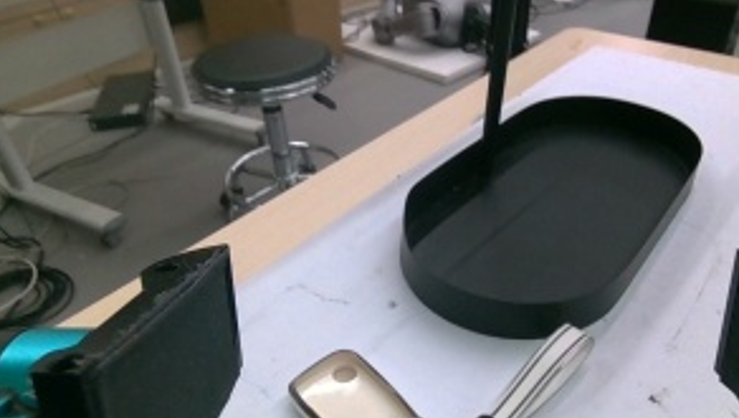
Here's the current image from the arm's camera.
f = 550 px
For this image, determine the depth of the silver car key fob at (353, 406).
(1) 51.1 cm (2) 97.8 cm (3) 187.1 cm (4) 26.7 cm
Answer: 4
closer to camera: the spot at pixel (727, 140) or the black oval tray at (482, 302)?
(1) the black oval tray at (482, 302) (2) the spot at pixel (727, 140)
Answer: 1
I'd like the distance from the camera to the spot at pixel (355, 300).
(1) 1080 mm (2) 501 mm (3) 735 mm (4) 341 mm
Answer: 4
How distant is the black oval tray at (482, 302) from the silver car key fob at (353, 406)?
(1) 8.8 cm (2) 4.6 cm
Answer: 1
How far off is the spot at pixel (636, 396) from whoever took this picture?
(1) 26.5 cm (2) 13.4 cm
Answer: 1
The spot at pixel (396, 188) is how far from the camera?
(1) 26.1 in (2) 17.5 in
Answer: 2
